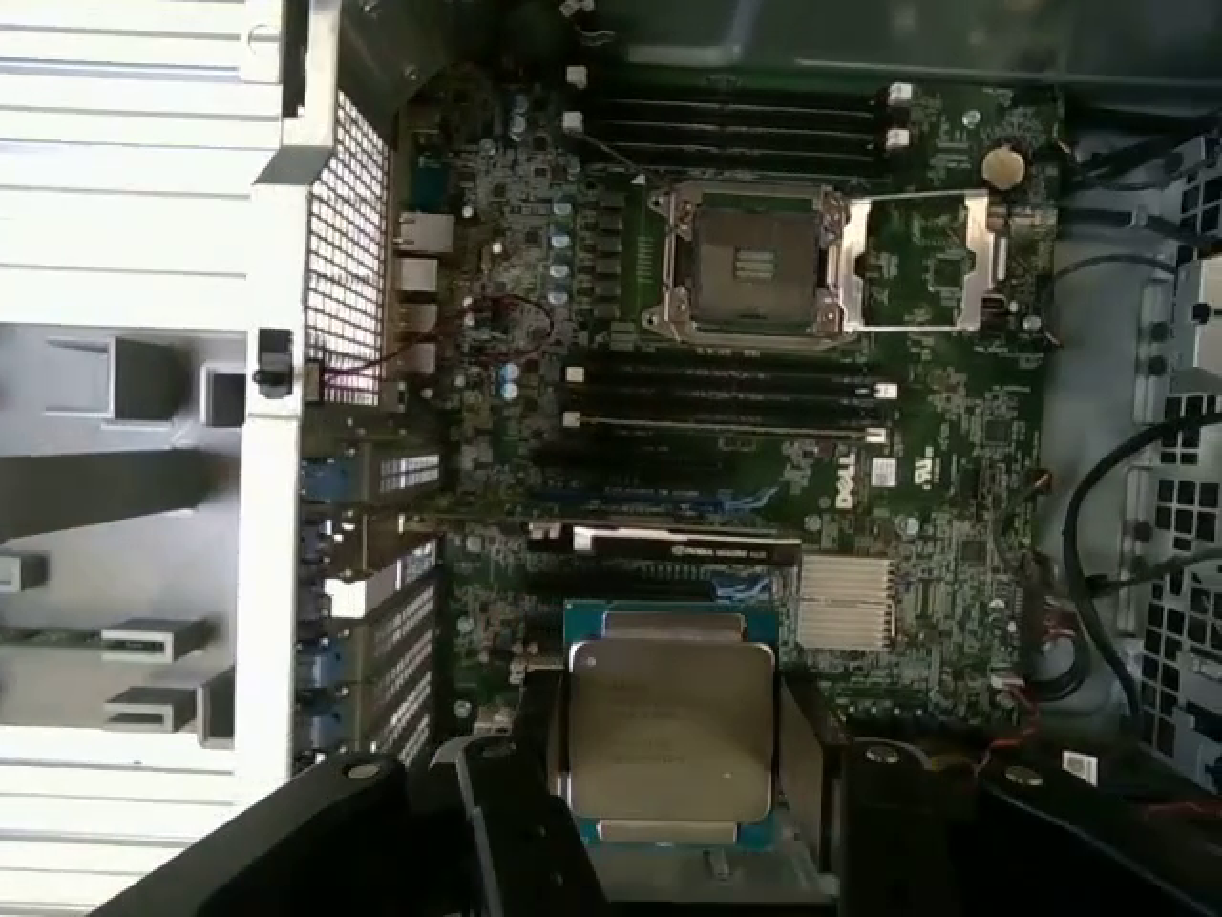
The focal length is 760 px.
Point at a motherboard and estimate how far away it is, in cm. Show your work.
Pixel: (739, 342)
Edge pixels: (424, 401), (1039, 401)
Size in pixels = 1039 - 424 = 615 px
Real size ≈ 29.5 cm
Distance = focal length × real size / size in pixels = 760 × 29.5 / 615 = 36.5 cm
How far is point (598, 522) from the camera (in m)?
0.294
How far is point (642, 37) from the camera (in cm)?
33.7
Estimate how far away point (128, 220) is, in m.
0.382
